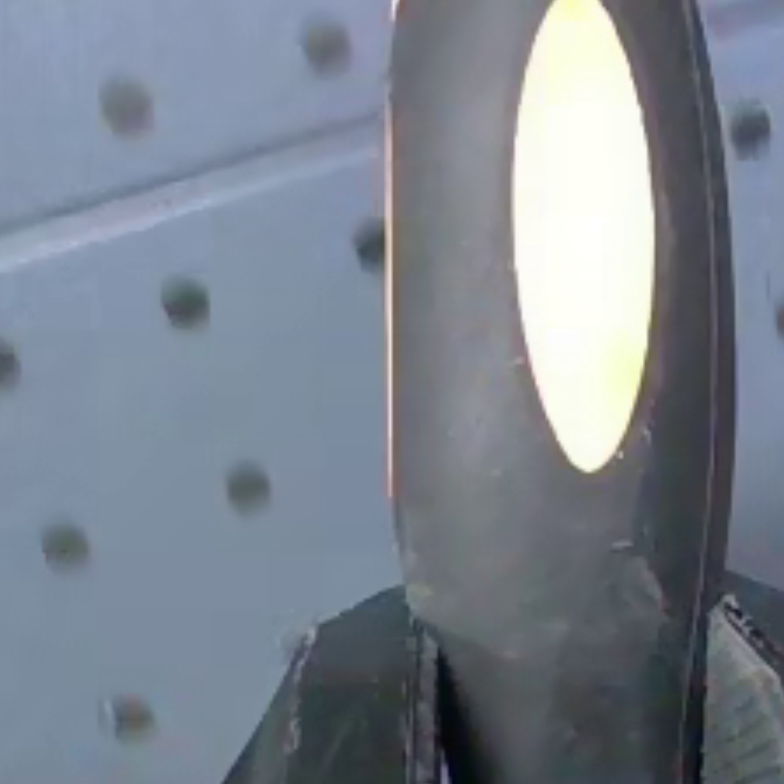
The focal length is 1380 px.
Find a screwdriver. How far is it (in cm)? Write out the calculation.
Location: (565, 498)
Edge pixels: (409, 596), (720, 593)
Span in the image = √((720 - 409)² + (596 - 593)²) = 311 px
Actual span ≈ 2.1 cm
Distance = focal length × actual span / span in the image = 1380 × 2.1 / 311 = 9.3 cm
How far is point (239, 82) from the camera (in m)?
0.182
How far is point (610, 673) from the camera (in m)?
0.088
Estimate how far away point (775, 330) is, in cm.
19.6
